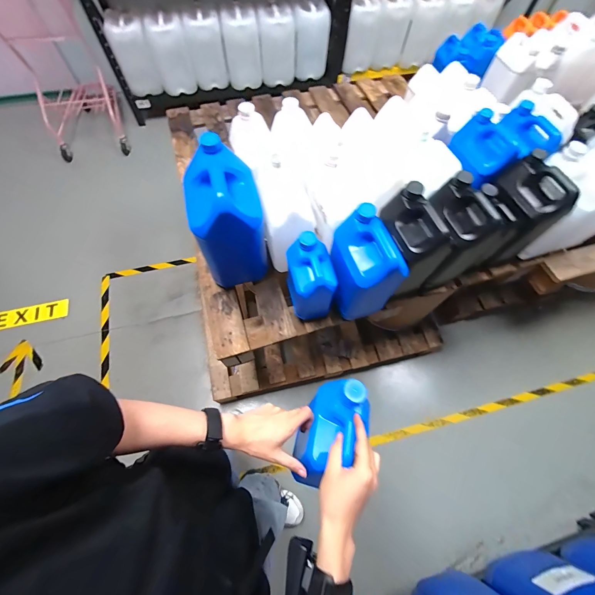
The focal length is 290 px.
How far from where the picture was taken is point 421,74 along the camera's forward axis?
1.037 m

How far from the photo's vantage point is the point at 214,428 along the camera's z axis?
1.406ft

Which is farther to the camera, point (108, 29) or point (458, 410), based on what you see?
point (108, 29)

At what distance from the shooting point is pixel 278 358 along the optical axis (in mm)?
1340

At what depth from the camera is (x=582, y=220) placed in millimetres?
807

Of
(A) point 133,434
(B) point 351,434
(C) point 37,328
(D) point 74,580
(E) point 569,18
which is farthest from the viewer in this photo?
(C) point 37,328

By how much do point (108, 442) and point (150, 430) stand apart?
0.078 metres

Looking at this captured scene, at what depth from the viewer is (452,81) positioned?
39.55 inches

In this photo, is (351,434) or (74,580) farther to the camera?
(351,434)

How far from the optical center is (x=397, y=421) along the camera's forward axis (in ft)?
4.980

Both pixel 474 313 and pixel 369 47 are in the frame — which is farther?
pixel 369 47

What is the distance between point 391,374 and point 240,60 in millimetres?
2207

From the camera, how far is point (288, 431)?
478mm

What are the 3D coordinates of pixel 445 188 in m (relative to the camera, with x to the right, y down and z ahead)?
(0.377, -0.278, 0.745)

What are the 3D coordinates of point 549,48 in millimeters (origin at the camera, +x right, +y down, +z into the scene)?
(950, -939, 1103)

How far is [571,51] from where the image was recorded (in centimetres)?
111.3

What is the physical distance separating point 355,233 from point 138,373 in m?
1.401

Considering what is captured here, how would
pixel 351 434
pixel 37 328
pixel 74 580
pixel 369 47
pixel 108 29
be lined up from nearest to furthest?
pixel 74 580
pixel 351 434
pixel 37 328
pixel 108 29
pixel 369 47

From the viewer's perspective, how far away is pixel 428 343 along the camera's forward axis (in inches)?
55.78

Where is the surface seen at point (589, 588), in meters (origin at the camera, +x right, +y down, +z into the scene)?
(0.810, 0.807, 0.811)

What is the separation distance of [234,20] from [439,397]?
2.514 m

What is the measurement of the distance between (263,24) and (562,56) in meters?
1.590

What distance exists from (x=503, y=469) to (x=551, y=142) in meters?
1.564
